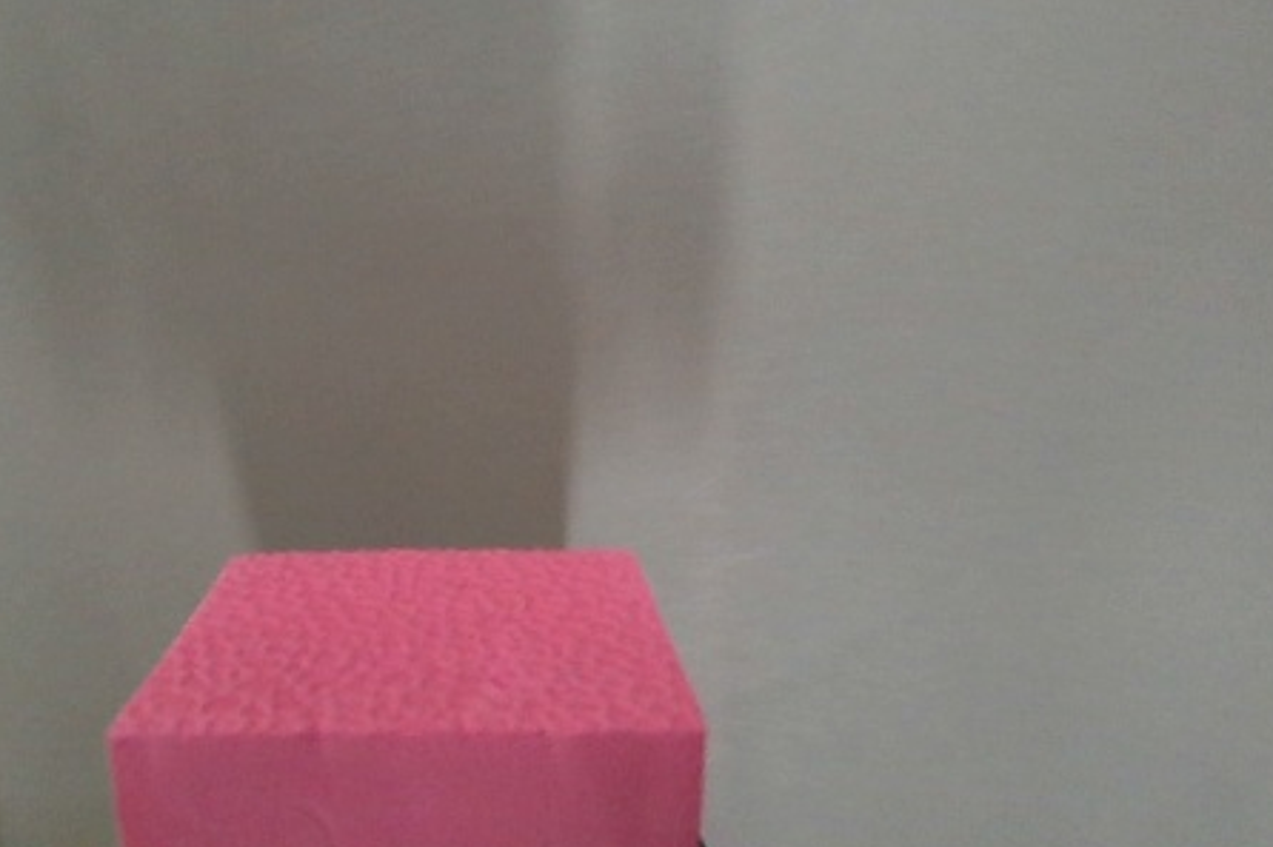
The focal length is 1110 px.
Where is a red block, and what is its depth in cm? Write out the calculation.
Location: (406, 771)
Opposite edges: (121, 832), (697, 832)
Size in the image = 697 - 121 = 576 px
Physical size ≈ 5.8 cm
Depth = focal length * physical size / size in the image = 1110 * 5.8 / 576 = 11.2 cm
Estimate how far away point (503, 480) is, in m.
0.225
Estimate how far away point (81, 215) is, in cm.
21.8
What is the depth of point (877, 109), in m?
0.203
